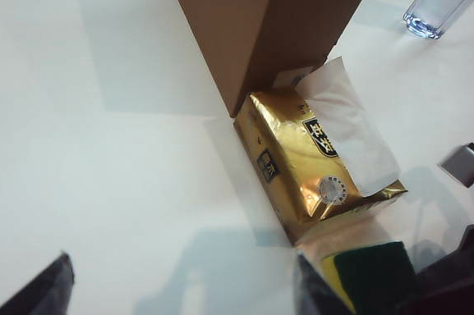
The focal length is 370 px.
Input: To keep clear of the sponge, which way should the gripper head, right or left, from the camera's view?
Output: left
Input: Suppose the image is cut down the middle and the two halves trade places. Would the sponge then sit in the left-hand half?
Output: yes
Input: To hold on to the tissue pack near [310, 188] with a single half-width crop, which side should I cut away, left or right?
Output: left
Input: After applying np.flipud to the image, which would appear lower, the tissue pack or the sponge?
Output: the tissue pack
